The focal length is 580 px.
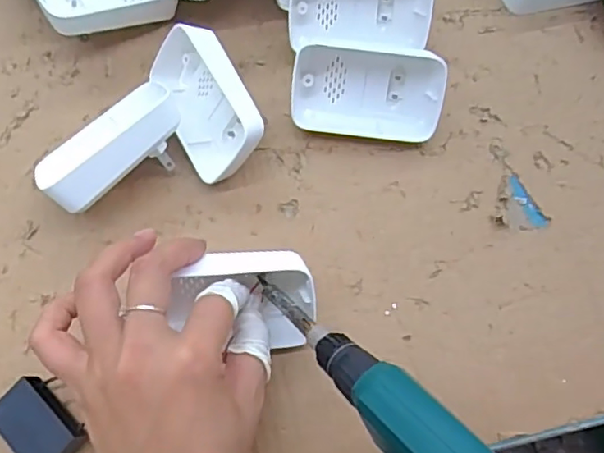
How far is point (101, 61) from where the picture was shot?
42.1 centimetres

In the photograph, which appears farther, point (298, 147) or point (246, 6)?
point (246, 6)

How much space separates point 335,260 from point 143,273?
0.137m

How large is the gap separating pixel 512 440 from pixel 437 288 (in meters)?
0.095

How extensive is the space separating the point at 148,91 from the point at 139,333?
0.634 feet

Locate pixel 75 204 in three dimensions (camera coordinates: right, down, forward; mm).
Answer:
(-133, -13, 341)

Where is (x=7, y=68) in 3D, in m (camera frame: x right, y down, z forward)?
(-0.212, -0.114, 0.418)

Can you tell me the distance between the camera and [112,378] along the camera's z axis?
0.251 meters

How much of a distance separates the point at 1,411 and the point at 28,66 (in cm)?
24.2

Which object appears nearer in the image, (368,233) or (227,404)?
(227,404)

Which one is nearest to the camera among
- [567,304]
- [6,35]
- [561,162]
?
[567,304]

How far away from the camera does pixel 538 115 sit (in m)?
0.405

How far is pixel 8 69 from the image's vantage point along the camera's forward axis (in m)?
0.418

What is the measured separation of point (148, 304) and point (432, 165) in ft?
0.709

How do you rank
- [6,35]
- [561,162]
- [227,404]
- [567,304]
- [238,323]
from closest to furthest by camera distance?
[227,404] → [238,323] → [567,304] → [561,162] → [6,35]

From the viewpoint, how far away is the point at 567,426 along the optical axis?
1.090 feet

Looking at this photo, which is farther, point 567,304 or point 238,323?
point 567,304

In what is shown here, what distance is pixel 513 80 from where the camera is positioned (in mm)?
414

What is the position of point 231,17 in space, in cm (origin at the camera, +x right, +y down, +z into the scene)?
(-5.3, -15.7, 43.8)

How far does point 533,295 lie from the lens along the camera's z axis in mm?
357

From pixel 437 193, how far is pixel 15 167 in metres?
0.284

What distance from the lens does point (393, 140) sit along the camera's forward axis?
1.294 ft

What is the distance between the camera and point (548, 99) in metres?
0.409
